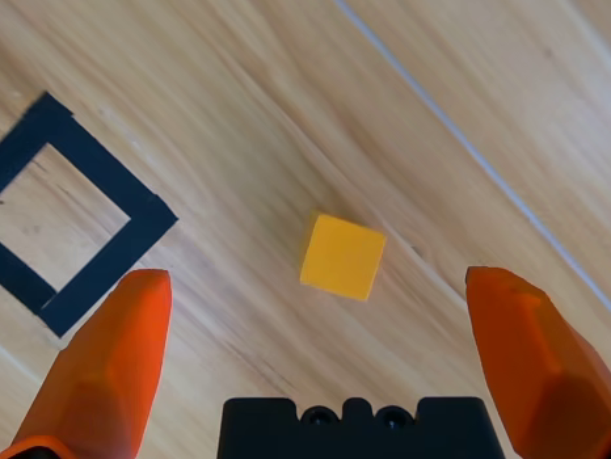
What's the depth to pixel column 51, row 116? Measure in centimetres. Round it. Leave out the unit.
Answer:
29
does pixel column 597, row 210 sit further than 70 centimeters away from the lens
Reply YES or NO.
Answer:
NO.
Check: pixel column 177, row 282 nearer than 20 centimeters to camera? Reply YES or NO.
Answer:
NO.
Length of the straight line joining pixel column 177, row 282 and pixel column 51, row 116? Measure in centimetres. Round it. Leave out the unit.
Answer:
12
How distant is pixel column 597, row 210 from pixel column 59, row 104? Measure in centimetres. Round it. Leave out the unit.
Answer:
33
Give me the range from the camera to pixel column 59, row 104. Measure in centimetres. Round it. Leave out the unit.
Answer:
29
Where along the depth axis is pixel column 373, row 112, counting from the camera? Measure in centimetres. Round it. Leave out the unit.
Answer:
31
